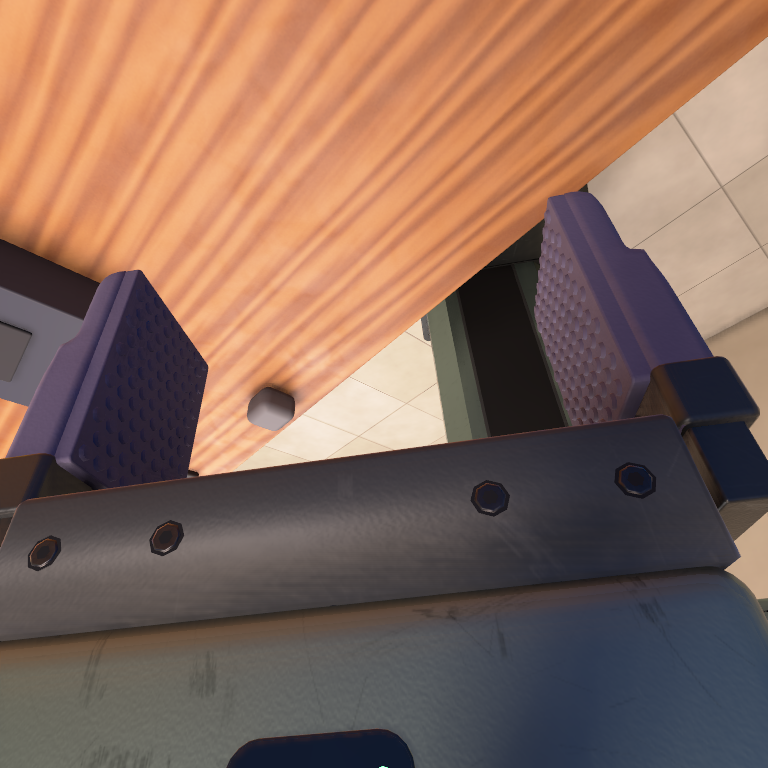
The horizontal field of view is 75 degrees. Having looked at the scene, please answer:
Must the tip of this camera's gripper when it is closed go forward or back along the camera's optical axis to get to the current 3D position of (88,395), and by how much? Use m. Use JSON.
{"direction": "back", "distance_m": 0.034}

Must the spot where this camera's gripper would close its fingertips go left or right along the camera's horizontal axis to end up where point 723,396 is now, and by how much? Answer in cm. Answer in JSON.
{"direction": "right", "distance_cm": 5.7}

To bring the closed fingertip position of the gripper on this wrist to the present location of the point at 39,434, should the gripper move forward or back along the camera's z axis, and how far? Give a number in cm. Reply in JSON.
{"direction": "back", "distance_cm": 3.9}

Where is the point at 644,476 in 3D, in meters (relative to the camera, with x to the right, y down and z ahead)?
(0.032, 0.011, 0.061)

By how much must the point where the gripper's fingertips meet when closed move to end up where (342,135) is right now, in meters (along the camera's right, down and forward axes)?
(-0.021, -0.153, 0.224)

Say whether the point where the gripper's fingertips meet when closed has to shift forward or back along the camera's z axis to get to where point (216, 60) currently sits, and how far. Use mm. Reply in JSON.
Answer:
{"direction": "forward", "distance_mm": 183}

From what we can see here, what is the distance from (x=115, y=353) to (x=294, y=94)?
0.292 m

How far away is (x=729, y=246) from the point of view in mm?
1447

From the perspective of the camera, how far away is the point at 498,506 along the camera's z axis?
0.203ft

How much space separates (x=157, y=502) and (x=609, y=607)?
59 millimetres

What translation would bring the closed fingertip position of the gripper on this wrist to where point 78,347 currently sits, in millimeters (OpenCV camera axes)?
(-55, 16, -26)

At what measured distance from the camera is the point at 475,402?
0.916 metres

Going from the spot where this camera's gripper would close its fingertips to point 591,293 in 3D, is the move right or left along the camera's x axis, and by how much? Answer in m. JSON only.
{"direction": "right", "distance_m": 0.046}

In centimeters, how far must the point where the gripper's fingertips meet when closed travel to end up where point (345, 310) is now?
36.4

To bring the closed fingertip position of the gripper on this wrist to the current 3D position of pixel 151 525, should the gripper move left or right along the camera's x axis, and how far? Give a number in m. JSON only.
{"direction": "left", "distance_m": 0.024}

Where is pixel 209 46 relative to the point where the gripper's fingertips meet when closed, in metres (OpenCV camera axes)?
(-0.099, -0.184, 0.177)

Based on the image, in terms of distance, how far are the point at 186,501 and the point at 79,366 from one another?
1.92 inches

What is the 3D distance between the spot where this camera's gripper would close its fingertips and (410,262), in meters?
0.330

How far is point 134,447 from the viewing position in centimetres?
10.5

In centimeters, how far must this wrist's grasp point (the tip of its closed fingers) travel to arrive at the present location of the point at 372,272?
33.3
